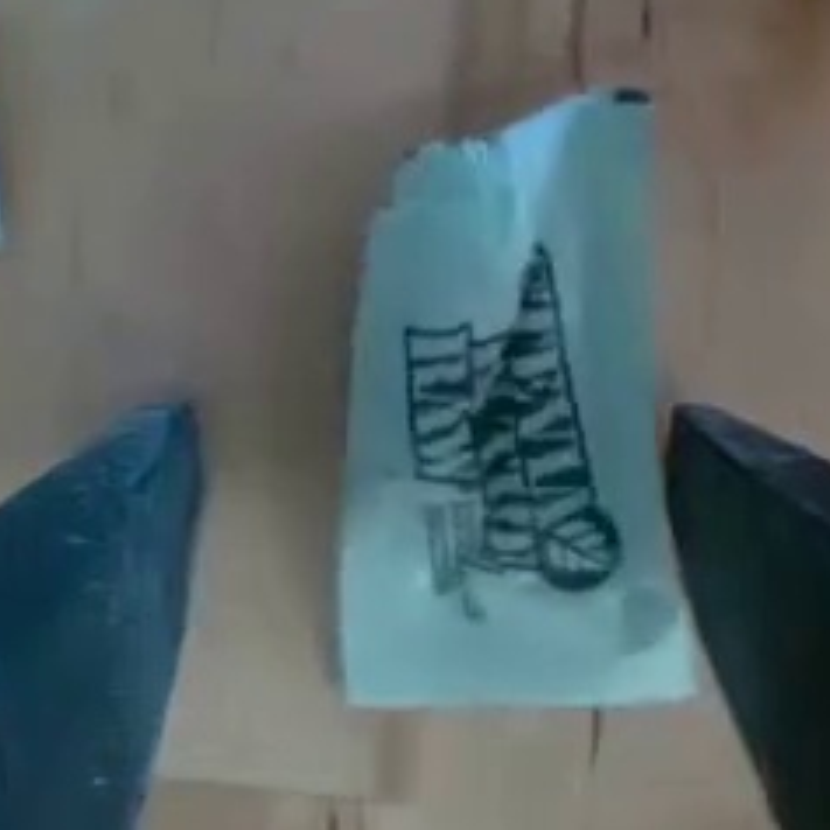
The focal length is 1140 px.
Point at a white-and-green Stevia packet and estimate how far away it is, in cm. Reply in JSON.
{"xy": [509, 551], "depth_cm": 10.9}
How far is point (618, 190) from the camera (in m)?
0.102
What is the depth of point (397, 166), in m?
0.104
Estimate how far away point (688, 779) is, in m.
0.116
